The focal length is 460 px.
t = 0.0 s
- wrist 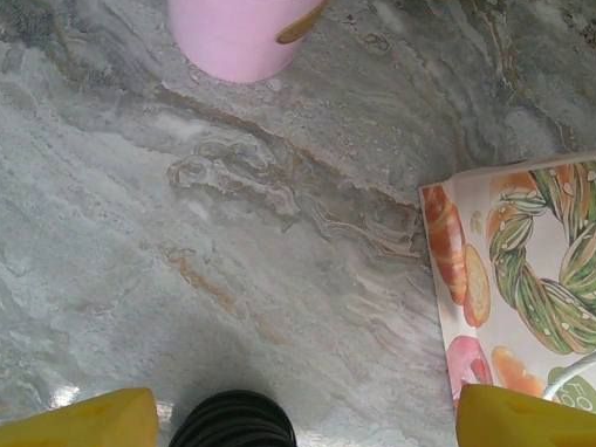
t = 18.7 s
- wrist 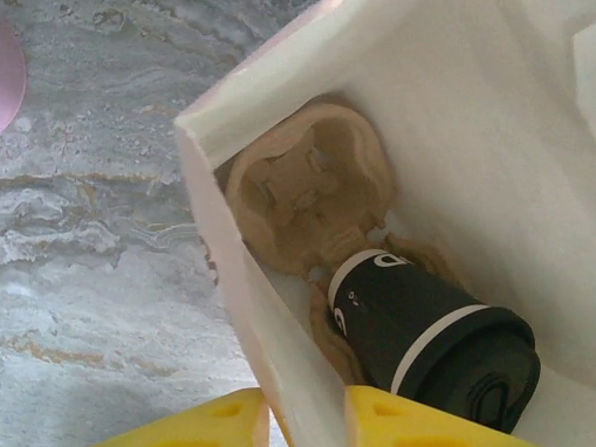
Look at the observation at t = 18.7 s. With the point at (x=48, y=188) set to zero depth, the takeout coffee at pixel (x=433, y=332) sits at -10.0 cm.
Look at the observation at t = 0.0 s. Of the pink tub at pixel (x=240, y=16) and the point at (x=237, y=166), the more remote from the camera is the point at (x=237, y=166).
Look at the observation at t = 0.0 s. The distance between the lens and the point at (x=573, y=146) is 42.2 cm.
